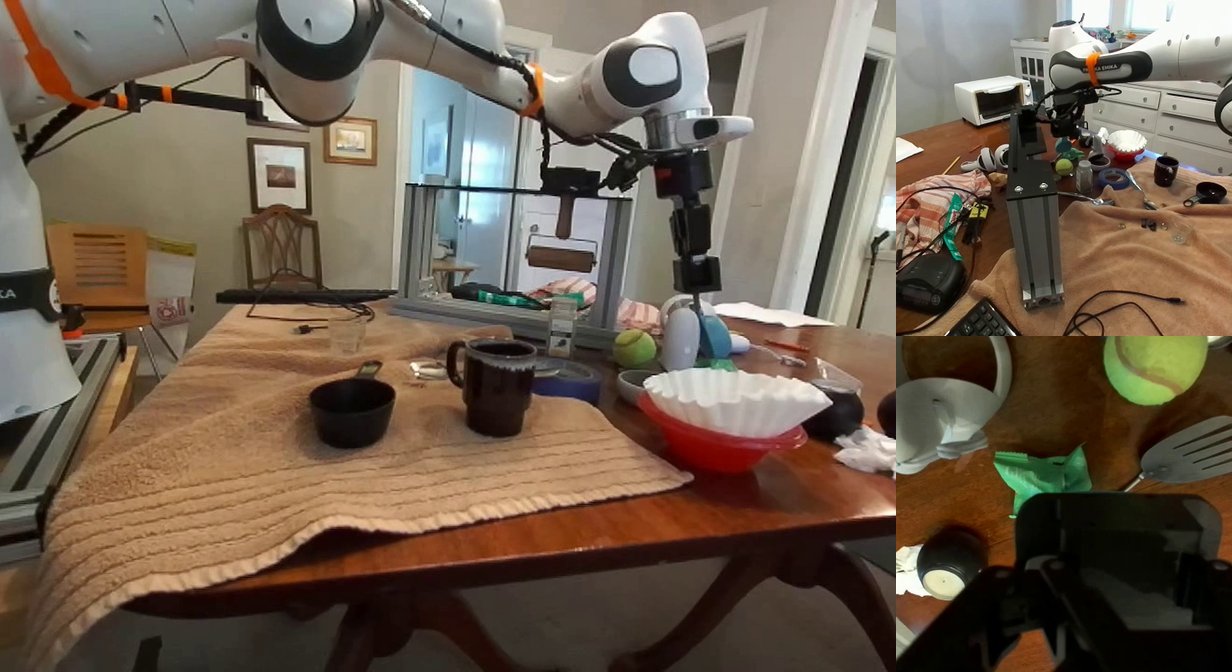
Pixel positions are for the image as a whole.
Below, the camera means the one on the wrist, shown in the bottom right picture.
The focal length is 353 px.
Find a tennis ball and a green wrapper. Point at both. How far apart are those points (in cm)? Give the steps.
Tennis ball: pixel (1155, 366), depth ~ 20.2 cm
Green wrapper: pixel (1045, 473), depth ~ 29.1 cm
Difference in the image plane ~ 8.3 cm
Depth difference = 29.1 - 20.2 = 8.9 cm
Distance = sqrt(difference in the image plane**2 + depth difference**2) = sqrt(8.3**2 + 8.9**2) = 12.2 cm
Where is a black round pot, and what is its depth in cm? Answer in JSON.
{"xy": [953, 562], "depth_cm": 32.6}
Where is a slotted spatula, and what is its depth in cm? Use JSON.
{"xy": [1206, 452], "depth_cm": 26.7}
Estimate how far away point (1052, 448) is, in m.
0.310
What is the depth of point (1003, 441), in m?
0.310
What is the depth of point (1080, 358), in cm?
26.6
